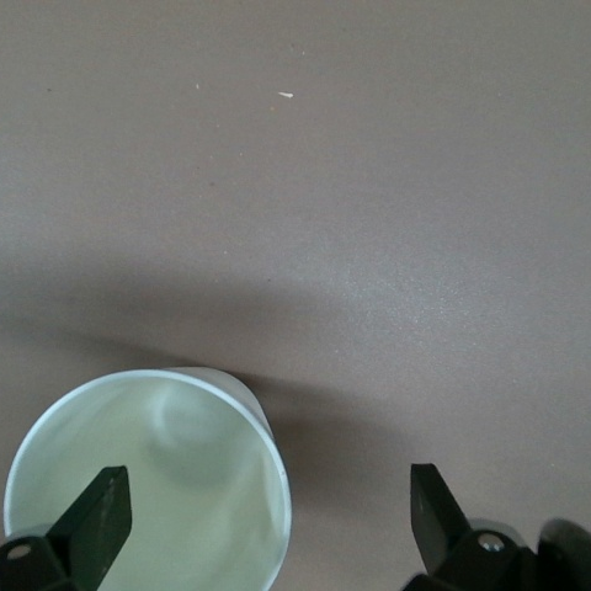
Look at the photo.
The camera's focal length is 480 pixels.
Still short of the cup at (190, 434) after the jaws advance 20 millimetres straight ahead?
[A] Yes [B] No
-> [A] Yes
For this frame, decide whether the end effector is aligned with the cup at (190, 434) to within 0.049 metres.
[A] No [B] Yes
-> [B] Yes
